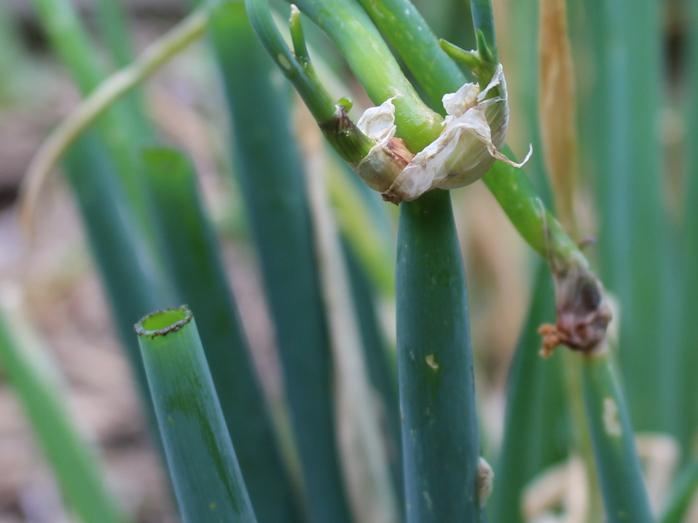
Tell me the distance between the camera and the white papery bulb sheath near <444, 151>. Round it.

About 24 centimetres.

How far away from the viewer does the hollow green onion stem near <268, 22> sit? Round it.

About 24 centimetres.

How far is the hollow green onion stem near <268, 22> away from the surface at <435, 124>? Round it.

About 3 centimetres.

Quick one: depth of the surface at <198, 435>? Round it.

About 27 centimetres.

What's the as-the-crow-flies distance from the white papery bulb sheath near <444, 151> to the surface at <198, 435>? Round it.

About 8 centimetres.

